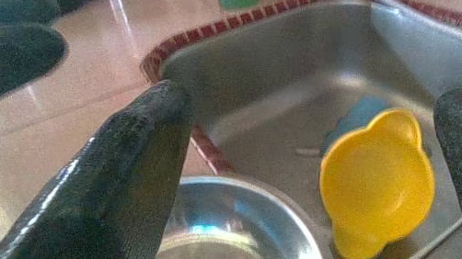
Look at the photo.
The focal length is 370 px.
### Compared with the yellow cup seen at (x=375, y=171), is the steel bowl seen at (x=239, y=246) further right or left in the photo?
left

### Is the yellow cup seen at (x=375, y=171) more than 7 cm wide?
yes

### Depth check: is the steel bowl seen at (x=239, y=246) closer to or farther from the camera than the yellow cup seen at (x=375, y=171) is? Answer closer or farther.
closer

